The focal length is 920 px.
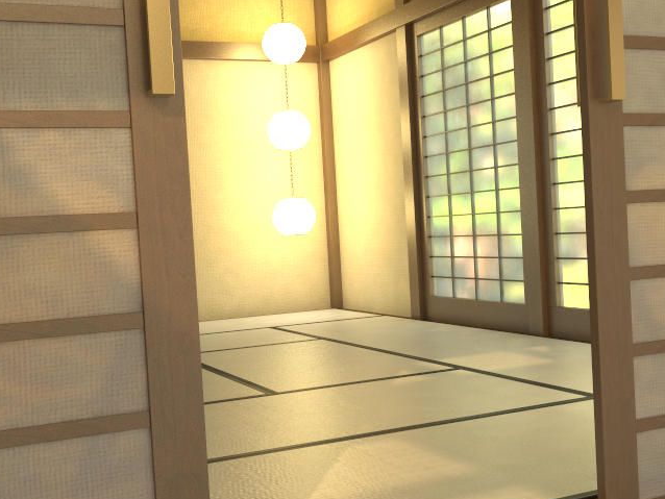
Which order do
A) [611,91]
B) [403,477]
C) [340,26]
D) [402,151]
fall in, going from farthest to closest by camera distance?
[340,26], [402,151], [403,477], [611,91]

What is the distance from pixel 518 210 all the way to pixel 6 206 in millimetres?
4646

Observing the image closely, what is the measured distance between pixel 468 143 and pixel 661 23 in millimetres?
4187

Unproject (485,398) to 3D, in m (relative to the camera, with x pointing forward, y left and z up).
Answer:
(3.76, -0.62, -0.61)

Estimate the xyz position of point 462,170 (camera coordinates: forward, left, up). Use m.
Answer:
(6.48, -0.91, 0.56)

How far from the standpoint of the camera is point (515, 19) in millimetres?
5702

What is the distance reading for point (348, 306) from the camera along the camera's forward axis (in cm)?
828

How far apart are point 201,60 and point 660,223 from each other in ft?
20.5

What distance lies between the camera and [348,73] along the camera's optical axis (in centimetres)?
800

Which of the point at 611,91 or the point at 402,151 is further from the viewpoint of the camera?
the point at 402,151

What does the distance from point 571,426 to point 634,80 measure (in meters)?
1.43

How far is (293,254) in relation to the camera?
8282mm

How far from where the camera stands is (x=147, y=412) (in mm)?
1677

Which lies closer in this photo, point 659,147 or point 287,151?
point 659,147

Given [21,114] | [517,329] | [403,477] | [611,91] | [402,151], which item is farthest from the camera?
[402,151]

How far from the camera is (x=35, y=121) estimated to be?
1599 mm

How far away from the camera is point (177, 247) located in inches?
66.8

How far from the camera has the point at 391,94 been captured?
288 inches

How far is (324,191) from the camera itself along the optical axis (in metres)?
8.40

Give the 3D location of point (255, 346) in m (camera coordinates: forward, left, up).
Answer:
(5.91, 0.49, -0.62)

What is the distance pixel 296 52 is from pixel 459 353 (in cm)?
347

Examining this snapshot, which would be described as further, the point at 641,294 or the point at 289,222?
the point at 289,222

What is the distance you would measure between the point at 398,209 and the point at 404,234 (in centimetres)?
22
